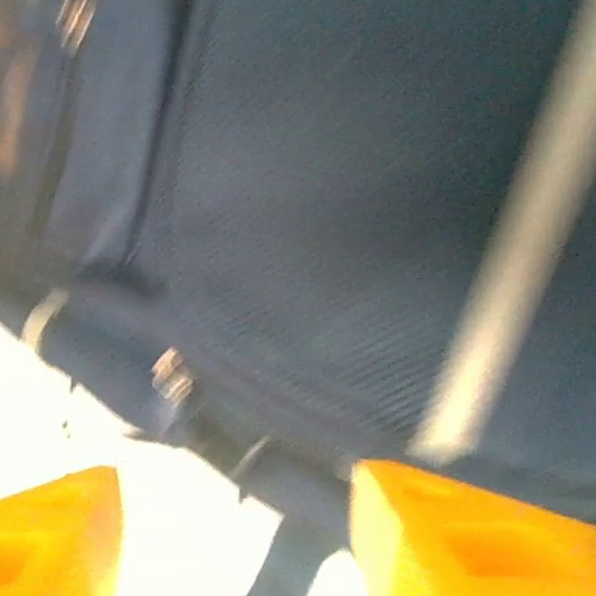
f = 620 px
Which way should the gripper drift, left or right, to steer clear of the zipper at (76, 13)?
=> right
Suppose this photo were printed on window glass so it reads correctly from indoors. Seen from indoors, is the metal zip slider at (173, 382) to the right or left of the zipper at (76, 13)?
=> right
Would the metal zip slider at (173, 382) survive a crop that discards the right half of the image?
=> yes
